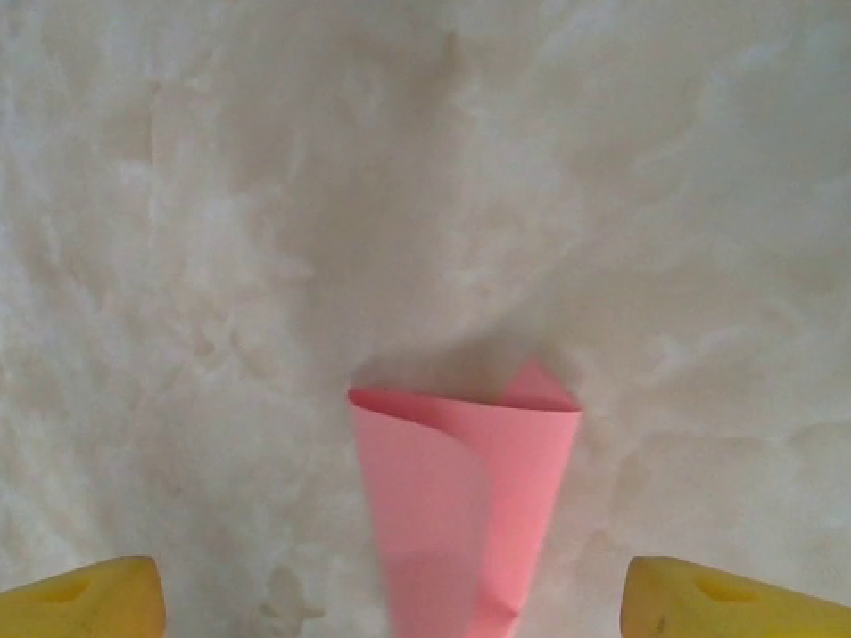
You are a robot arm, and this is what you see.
1. sideways offset the pink paper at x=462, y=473 vs gripper
(A) left: 0.02 m
(B) right: 0.02 m
(B) right: 0.02 m
